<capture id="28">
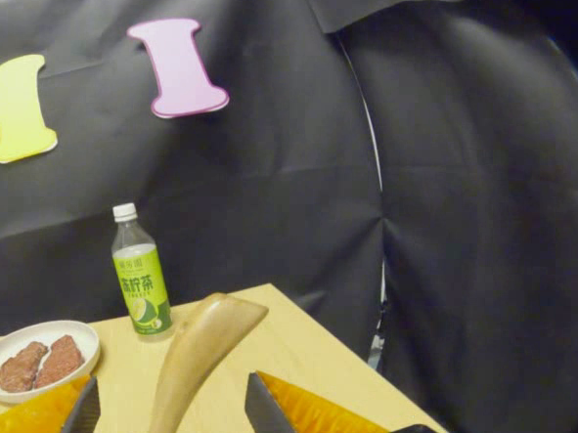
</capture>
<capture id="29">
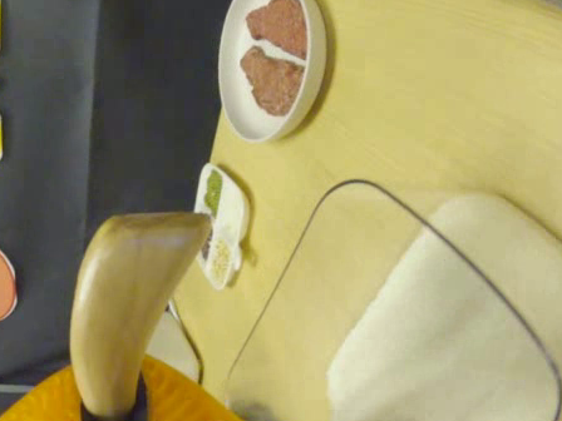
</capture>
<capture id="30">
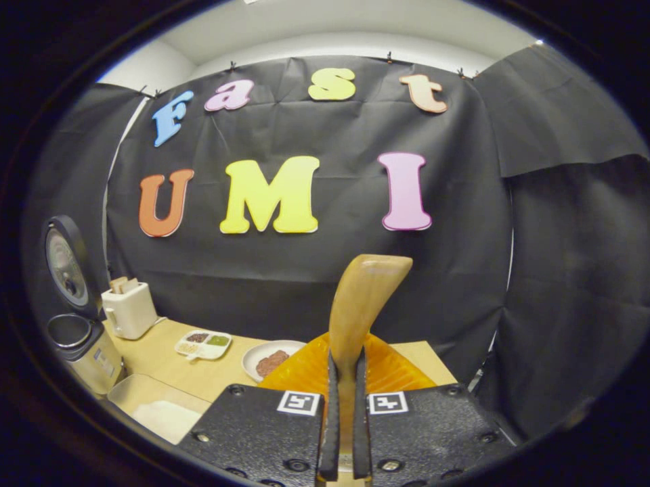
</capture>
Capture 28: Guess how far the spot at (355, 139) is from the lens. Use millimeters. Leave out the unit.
776
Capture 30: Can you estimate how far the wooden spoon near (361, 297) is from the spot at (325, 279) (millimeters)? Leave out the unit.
611
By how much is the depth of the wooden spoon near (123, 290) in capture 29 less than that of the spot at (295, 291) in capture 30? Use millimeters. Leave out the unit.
616
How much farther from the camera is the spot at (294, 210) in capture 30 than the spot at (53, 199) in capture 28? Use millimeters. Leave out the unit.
231
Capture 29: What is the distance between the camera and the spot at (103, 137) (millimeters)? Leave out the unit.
633
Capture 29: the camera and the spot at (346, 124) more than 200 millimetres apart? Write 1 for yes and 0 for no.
1
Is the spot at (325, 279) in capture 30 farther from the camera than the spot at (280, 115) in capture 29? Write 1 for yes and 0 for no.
1
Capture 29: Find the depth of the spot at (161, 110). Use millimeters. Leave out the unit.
651
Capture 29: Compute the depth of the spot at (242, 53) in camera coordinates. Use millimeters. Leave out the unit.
516
